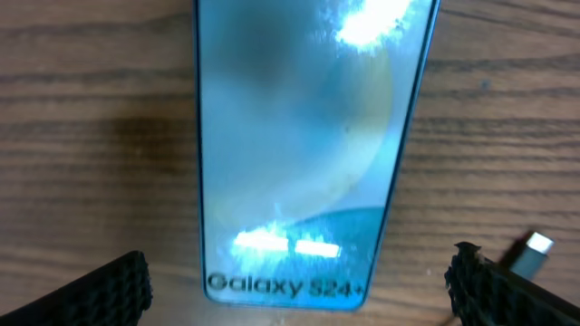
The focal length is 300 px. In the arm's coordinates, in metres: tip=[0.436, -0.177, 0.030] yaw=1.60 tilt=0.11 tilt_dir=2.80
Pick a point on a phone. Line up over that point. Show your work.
Phone: pixel (311, 63)
Where the gripper would land: (286, 226)
Gap right in the picture ≈ 0.008 m
Gap up in the picture ≈ 0.063 m
Picture right, in the arm's axes = (cos(yaw), sin(yaw)) = (cos(1.60), sin(1.60)) = (-0.029, 1.000)
Picture up, in the arm's axes = (-sin(yaw), cos(yaw)) = (-1.000, -0.029)
Move = gap right * picture right + gap up * picture up = 0.008 * (-0.029, 1.000) + 0.063 * (-1.000, -0.029) = (-0.063, 0.006) m
Target = tip + move = (0.436, -0.177) + (-0.063, 0.006) = (0.373, -0.171) m
Distance to move = sqrt((-0.063)^2 + 0.006^2) = 0.063 m
Lined up to begin with (within 0.02 m)? 0.063 >= 0.02, so no
